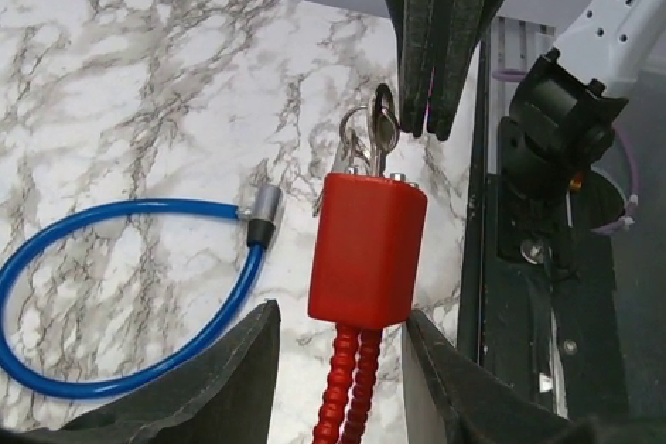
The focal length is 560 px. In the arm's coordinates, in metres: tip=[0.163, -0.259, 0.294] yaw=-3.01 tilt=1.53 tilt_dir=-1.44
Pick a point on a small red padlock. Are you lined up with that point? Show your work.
Small red padlock: at (371, 217)
Where the gripper would land if lowered straight down: (340, 322)
Offset right in the image ≈ 0.002 m
Offset up in the image ≈ -0.004 m
Image right, in the arm's axes = (cos(yaw), sin(yaw)) = (cos(-3.01), sin(-3.01)) = (-0.991, -0.131)
Image up, in the arm's axes = (-sin(yaw), cos(yaw)) = (0.131, -0.991)
Move = offset right × image right + offset up × image up = 0.002 × (-0.991, -0.131) + (-0.004) × (0.131, -0.991) = (-0.003, 0.004) m
Target = tip + move = (0.163, -0.259) + (-0.003, 0.004) = (0.160, -0.255) m
Length of the move = √((-0.003)² + 0.004²) = 0.005 m
Lined up (within 0.02 m)? 0.005 < 0.02, so yes
